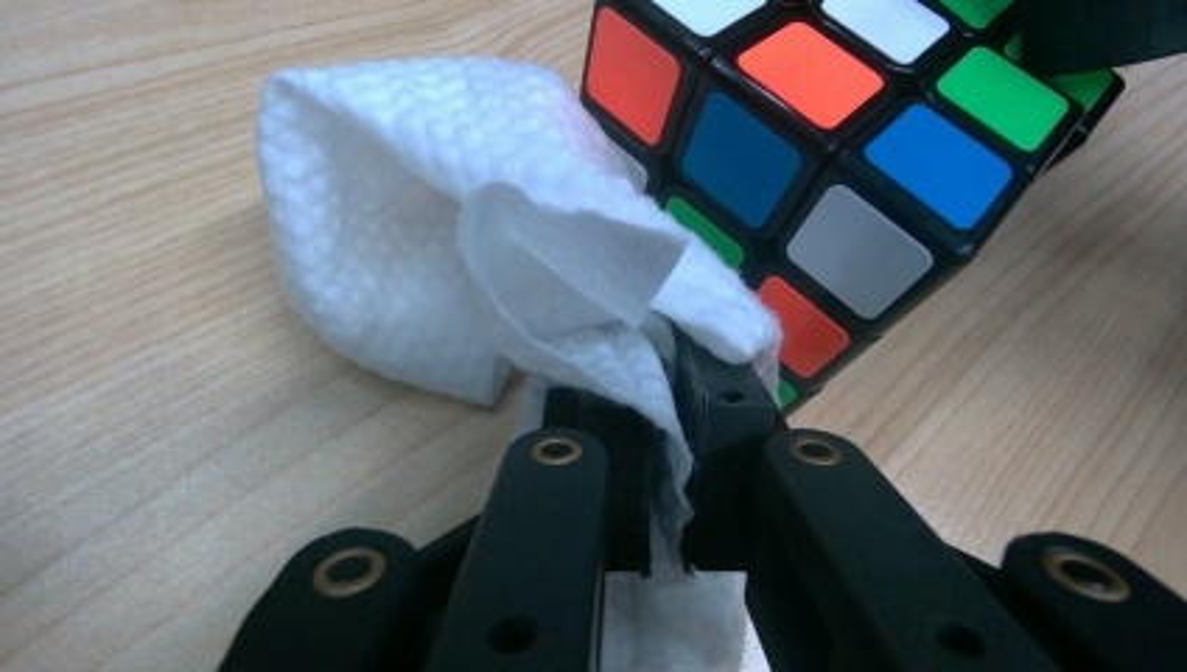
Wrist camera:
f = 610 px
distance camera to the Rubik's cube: 3 in
